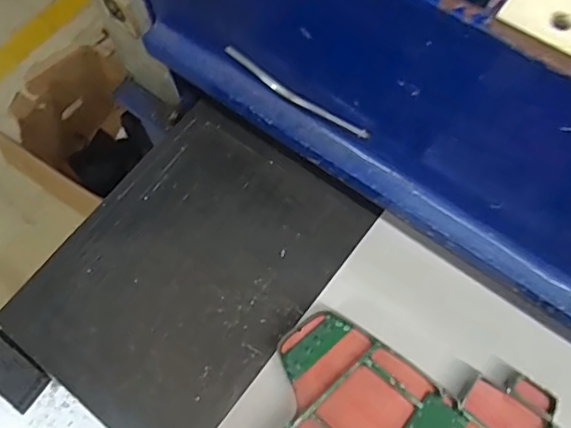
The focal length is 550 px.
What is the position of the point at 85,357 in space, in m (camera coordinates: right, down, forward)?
(-0.206, 0.148, 0.568)

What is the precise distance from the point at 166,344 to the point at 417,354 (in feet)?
0.83

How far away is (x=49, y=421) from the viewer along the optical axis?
1.860ft

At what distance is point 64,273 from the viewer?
599mm

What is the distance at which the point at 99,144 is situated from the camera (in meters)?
1.73

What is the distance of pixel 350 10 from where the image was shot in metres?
0.35

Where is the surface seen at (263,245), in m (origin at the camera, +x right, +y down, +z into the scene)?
(-0.024, 0.034, 0.595)

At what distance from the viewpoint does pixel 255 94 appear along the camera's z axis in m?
0.51

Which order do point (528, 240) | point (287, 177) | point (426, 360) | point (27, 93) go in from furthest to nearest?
point (27, 93) > point (287, 177) > point (426, 360) > point (528, 240)

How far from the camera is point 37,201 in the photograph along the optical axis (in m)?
1.90

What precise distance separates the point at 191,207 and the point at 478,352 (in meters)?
0.34

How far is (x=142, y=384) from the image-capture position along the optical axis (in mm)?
547

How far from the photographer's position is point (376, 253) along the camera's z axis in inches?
23.08

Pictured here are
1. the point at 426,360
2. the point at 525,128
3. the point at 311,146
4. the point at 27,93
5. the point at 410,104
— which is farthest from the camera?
the point at 27,93

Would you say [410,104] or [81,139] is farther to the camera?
[81,139]

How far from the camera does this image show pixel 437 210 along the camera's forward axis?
0.46m

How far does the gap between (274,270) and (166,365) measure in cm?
14.5

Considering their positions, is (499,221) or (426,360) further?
(426,360)

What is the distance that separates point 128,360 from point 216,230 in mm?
161

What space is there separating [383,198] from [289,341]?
0.17 meters

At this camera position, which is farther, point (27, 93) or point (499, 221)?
point (27, 93)

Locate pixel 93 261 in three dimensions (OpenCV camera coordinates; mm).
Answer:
(-209, 52, 603)

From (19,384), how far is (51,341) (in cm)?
5.4
